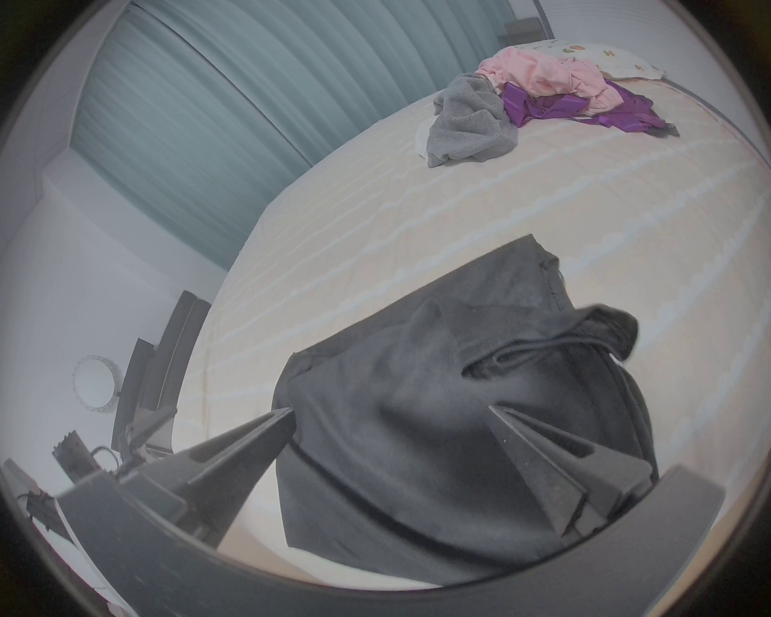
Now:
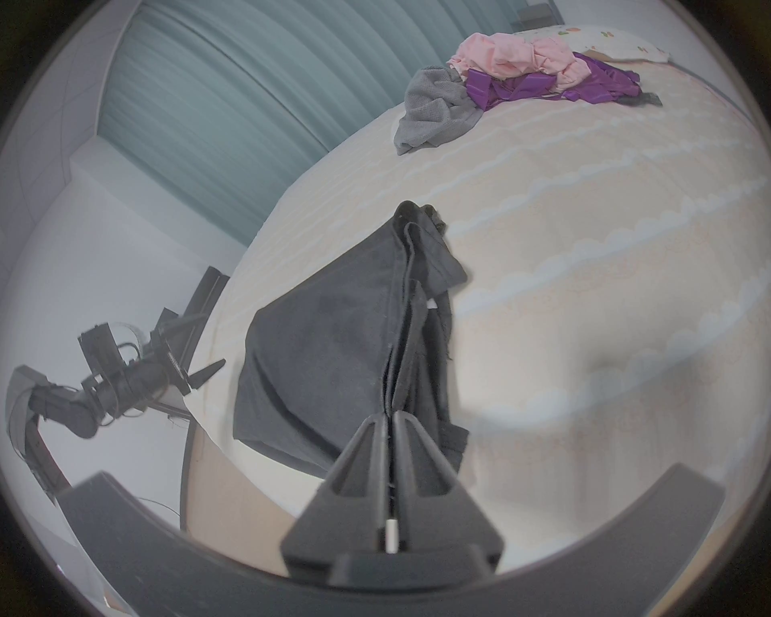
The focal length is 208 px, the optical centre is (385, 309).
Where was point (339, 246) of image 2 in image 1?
[392, 277]
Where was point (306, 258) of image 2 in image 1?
[336, 290]
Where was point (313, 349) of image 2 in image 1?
[424, 434]
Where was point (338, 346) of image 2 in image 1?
[473, 428]
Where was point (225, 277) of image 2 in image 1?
[204, 303]
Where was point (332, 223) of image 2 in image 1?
[364, 245]
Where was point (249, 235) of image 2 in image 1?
[227, 255]
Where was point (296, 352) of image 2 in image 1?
[389, 437]
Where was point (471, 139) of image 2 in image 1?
[525, 158]
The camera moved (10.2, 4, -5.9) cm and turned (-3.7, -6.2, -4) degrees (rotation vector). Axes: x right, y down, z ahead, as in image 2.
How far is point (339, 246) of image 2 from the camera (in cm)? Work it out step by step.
Match in image 1: (392, 277)
Lens distortion: small
Without the rotation = (392, 277) rotated by (3.7, 6.2, 4) degrees = (418, 264)
Shift in x = 418 - 339 = 79 px
Pixels from centre = 418 - 385 = 33 px
Depth = (focal length * move right - pixels from centre * move ahead) / shift = (208 * 10.2 - 33 * (-5.9)) / 79 = (2121.6 - (-194.7)) / 79 = 2316.3 / 79 = 29.3 cm
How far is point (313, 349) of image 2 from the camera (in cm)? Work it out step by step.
Match in image 1: (424, 434)
Lens distortion: too large to triangulate
Depth by eye ~ 18.7 cm
